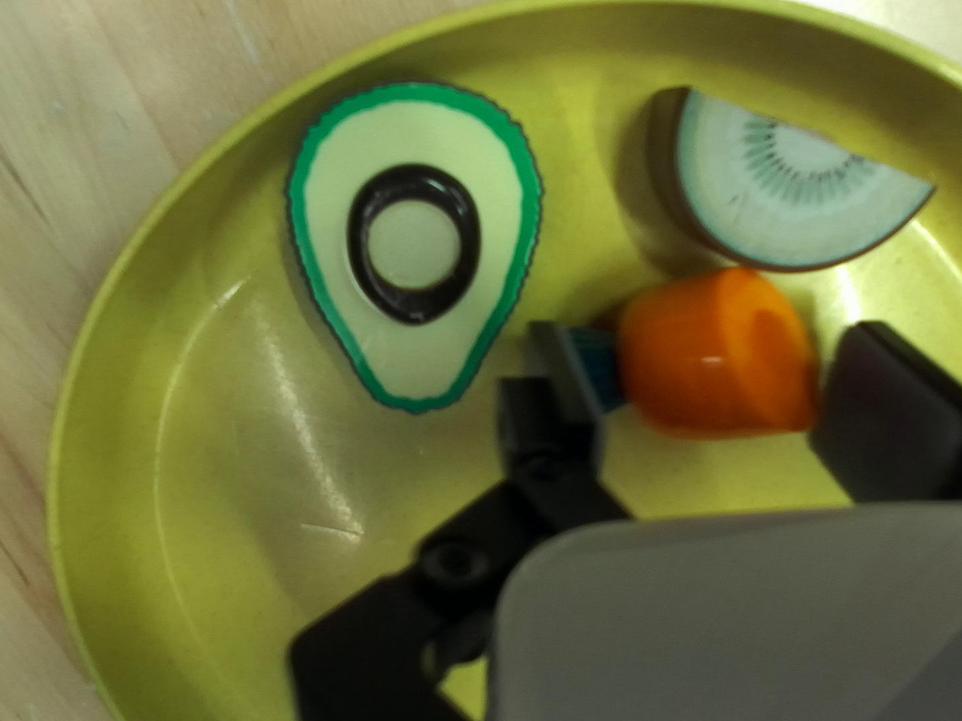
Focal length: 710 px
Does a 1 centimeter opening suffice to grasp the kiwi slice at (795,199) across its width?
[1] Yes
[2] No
2
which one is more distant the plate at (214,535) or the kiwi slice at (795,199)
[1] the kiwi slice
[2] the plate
2
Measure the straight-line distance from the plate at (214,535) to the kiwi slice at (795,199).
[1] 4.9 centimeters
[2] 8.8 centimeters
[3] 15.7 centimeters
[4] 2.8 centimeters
3
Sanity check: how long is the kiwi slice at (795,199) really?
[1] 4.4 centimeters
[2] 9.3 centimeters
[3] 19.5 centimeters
1
